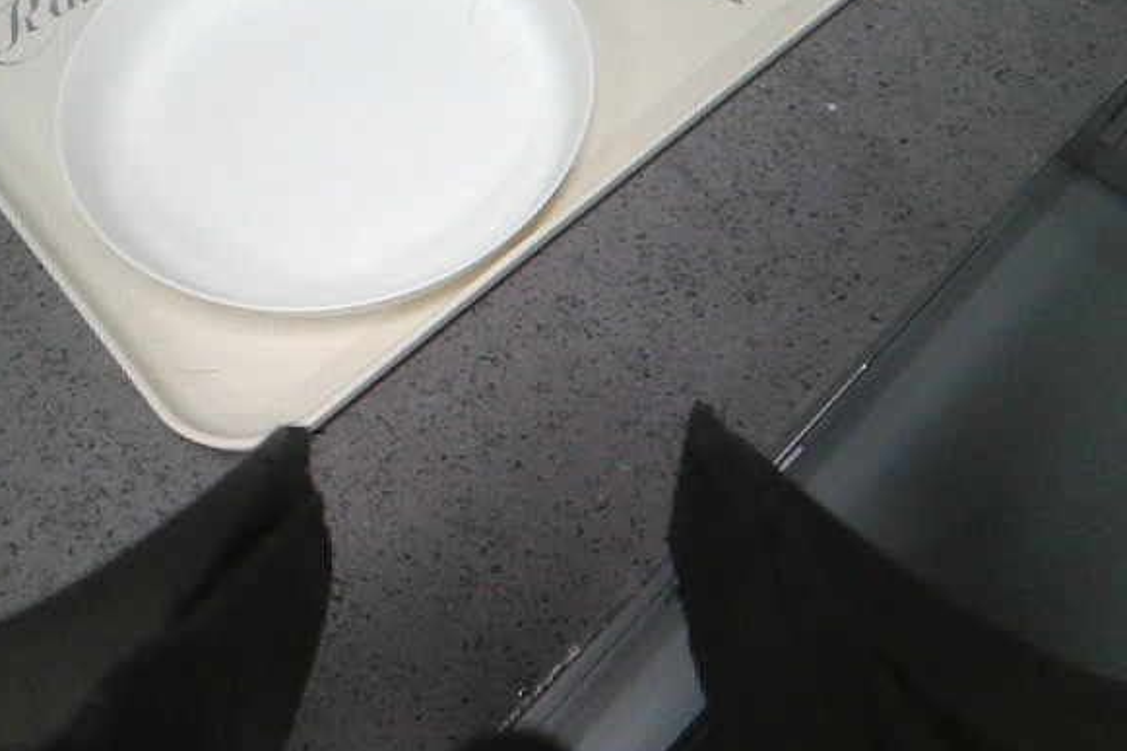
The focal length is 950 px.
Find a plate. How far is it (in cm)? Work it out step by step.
Pixel: (326, 101)
Edges: (59, 102), (590, 102)
Apparent span = 590 - 59 = 531 px
Actual span ≈ 18.4 cm
Distance from the camera = focal length · actual span / apparent span = 950 · 18.4 / 531 = 32.9 cm
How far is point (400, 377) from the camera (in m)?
0.297
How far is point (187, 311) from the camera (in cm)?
31.0
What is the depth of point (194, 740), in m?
0.078
